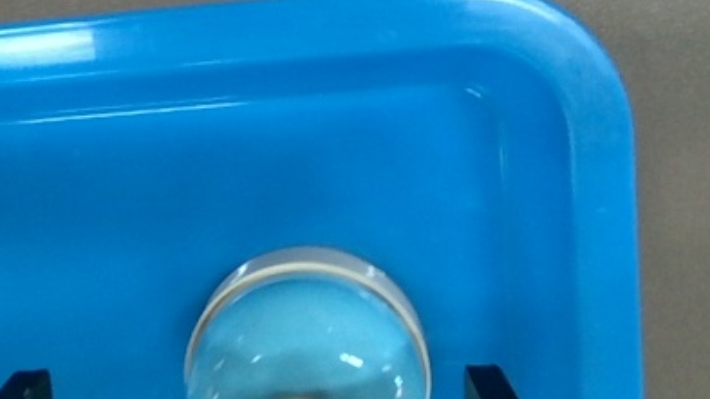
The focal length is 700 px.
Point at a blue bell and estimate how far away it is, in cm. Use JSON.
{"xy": [304, 381], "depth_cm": 15.5}
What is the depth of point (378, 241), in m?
0.186
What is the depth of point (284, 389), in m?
0.154
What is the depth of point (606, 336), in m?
0.154
